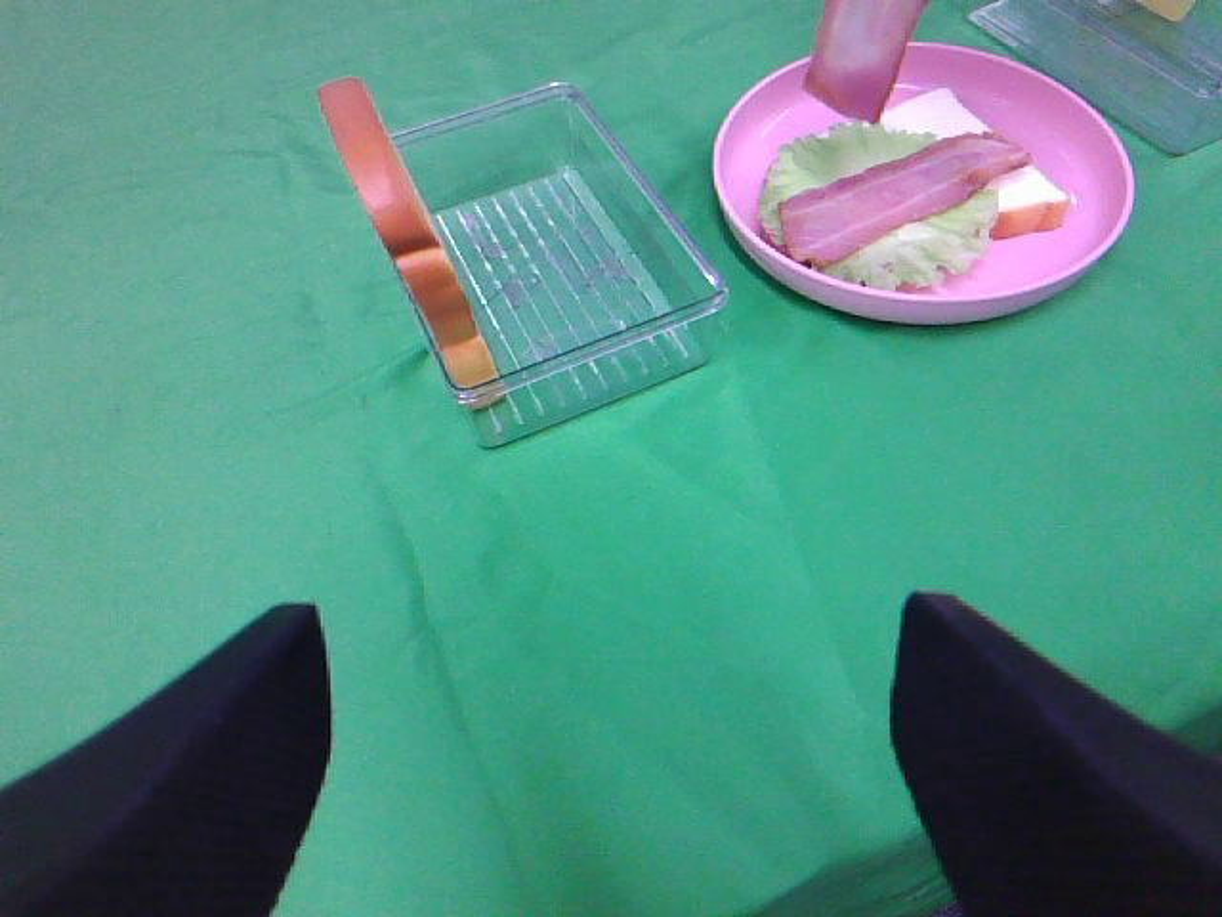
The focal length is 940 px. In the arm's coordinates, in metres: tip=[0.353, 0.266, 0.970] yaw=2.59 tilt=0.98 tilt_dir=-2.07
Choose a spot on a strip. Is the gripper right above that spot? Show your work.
Strip: at (837, 218)
Going straight down, the gripper lands: below the picture
Error right in the picture ≈ 0.102 m
Error up in the picture ≈ 0.304 m
Picture right, in the arm's axes = (cos(yaw), sin(yaw)) = (cos(2.59), sin(2.59)) = (-0.852, 0.524)
Picture up, in the arm's axes = (-sin(yaw), cos(yaw)) = (-0.524, -0.852)
Move = error right × picture right + error up × picture up = 0.102 × (-0.852, 0.524) + 0.304 × (-0.524, -0.852) = (-0.246, -0.206) m
Goal = tip + move = (0.353, 0.266) + (-0.246, -0.206) = (0.107, 0.060) m
Distance to move = √((-0.246)² + (-0.206)²) = 0.321 m
Lined up (within 0.02 m)? 0.321 ≥ 0.02, so no
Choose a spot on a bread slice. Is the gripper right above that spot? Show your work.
Bread slice: at (1033, 205)
Going straight down, the gripper lands: below the picture
Error right in the picture ≈ 0.205 m
Error up in the picture ≈ 0.322 m
Picture right, in the arm's axes = (cos(yaw), sin(yaw)) = (cos(2.59), sin(2.59)) = (-0.852, 0.524)
Picture up, in the arm's axes = (-sin(yaw), cos(yaw)) = (-0.524, -0.852)
Move = error right × picture right + error up × picture up = 0.205 × (-0.852, 0.524) + 0.322 × (-0.524, -0.852) = (-0.343, -0.167) m
Goal = tip + move = (0.353, 0.266) + (-0.343, -0.167) = (0.010, 0.099) m
Distance to move = √((-0.343)² + (-0.167)²) = 0.381 m
Lined up (within 0.02 m)? 0.381 ≥ 0.02, so no
